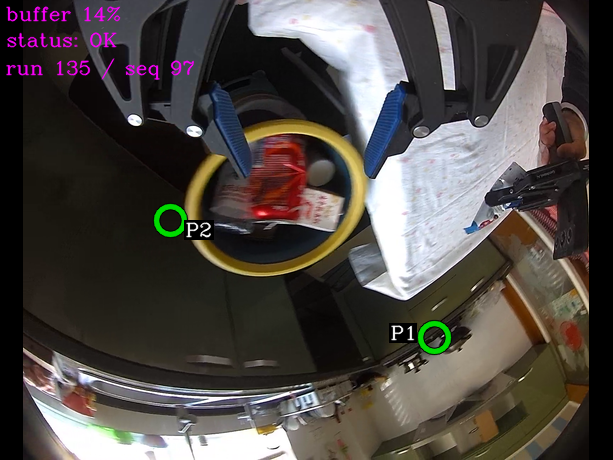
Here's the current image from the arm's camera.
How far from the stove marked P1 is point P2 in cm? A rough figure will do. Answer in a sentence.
Point P2 and the stove marked P1 are 185 cm apart.

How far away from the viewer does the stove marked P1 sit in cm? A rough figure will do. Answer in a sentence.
The distance between the camera and the stove marked P1 comes out to 135 cm.

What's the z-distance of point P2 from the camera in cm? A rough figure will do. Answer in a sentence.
From the viewpoint of this photo, point P2 is 60 cm away.

